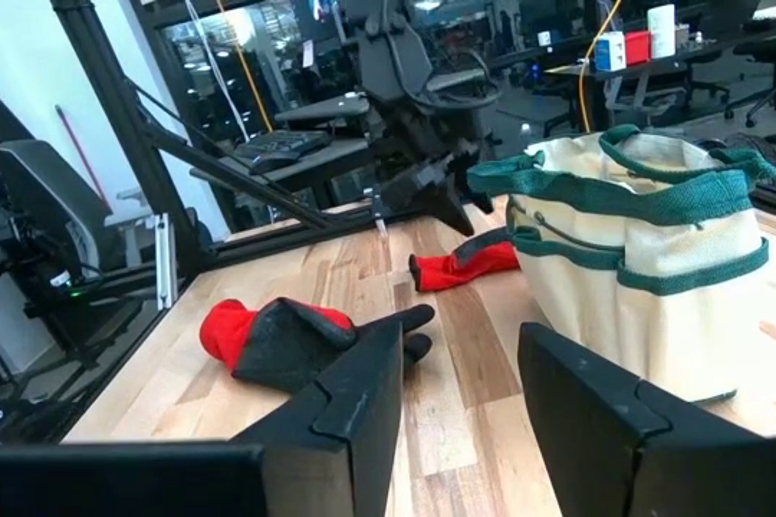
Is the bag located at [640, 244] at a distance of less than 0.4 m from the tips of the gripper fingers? yes
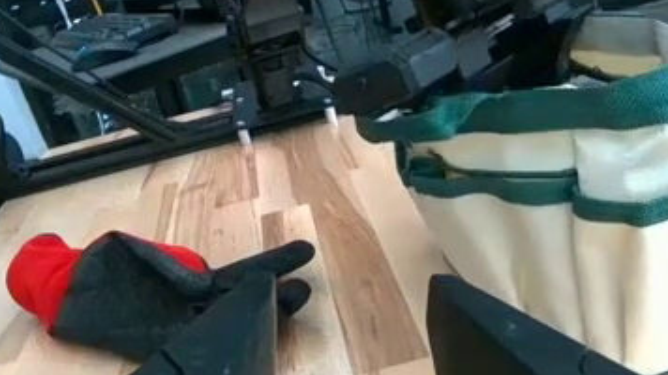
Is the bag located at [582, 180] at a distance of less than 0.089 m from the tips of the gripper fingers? no
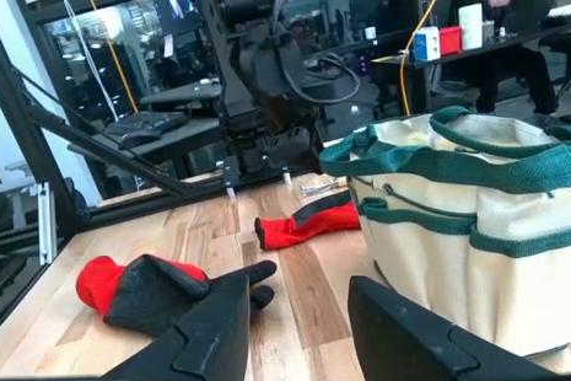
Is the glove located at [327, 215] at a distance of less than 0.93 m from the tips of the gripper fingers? yes
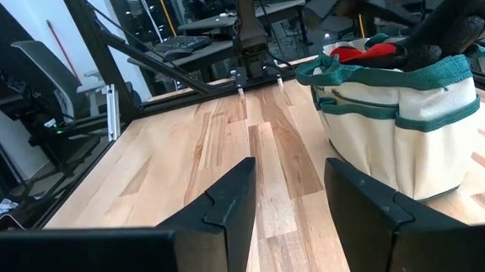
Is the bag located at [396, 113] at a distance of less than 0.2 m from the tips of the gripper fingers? yes
